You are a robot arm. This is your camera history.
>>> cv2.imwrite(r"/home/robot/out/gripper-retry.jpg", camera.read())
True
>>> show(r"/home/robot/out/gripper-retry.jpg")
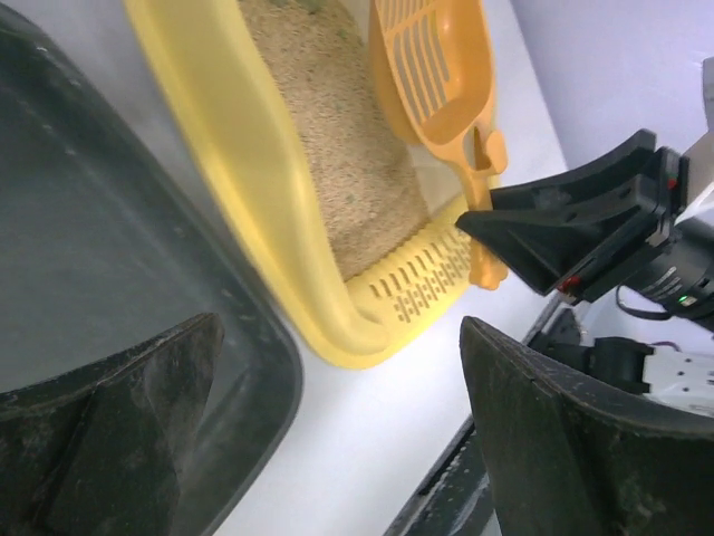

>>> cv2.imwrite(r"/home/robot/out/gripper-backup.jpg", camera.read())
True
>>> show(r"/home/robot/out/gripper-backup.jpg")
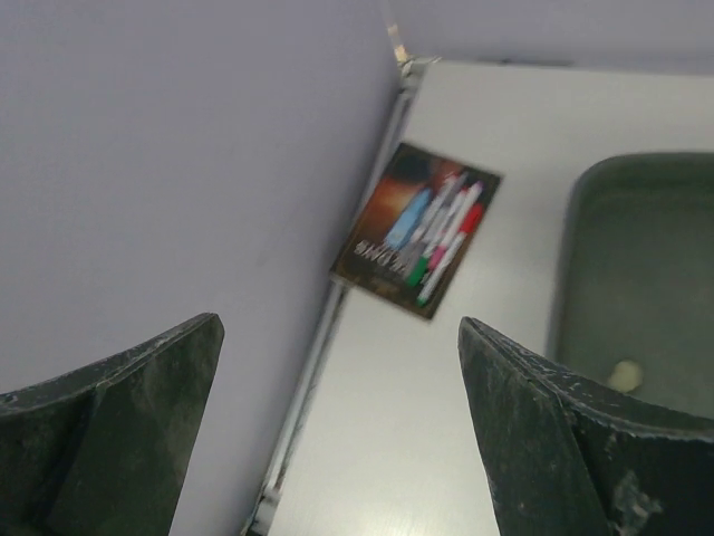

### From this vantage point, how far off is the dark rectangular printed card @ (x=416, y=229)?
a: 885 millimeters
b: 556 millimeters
b

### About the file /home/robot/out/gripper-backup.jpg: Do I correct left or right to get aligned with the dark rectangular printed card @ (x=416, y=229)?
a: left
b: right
b

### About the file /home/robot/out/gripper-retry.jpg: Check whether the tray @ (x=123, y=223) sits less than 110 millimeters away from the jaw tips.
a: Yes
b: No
b

